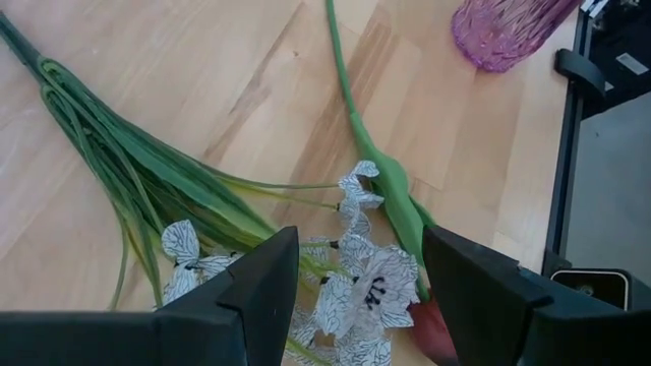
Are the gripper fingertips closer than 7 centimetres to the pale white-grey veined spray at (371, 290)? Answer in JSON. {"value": true}
